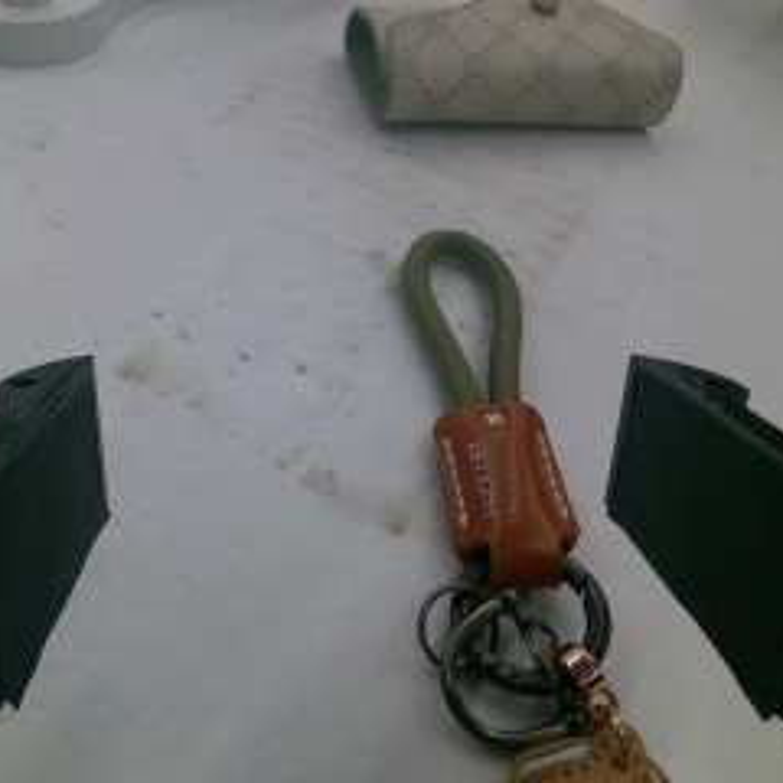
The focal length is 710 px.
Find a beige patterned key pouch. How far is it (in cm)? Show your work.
Position in the image: (494, 60)
Edge pixels: (350, 63), (680, 63)
Size in the image = 680 - 350 = 330 px
True size ≈ 11.6 cm
Distance from the camera = focal length · true size / size in the image = 710 · 11.6 / 330 = 25.0 cm
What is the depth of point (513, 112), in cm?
24.6
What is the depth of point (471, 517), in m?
0.14
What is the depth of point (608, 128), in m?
0.27
